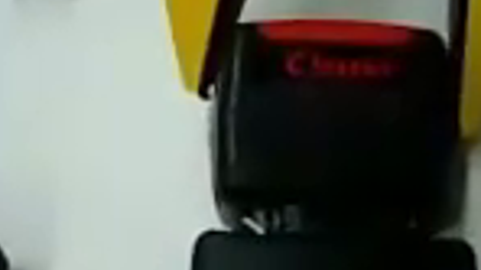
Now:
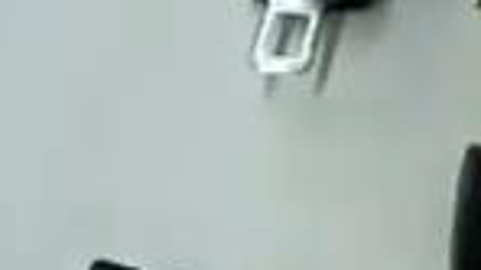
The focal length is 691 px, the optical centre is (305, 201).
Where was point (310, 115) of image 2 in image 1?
[62, 12]
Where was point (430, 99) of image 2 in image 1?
out of view
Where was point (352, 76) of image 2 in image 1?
out of view
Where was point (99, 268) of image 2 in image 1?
out of view
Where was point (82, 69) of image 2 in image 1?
out of view
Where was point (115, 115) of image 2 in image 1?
out of view
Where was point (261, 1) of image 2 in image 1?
out of view
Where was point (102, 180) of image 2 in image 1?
out of view
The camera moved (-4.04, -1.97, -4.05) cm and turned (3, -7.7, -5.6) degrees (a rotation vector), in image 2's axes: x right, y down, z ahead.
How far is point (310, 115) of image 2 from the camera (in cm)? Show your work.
In image 1: (62, 12)
Lens distortion: too large to triangulate
Depth by eye ≈ 23.4 cm
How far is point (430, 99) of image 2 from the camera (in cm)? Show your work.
In image 1: out of view, so can't triangulate
Depth by eye ≈ 23.4 cm
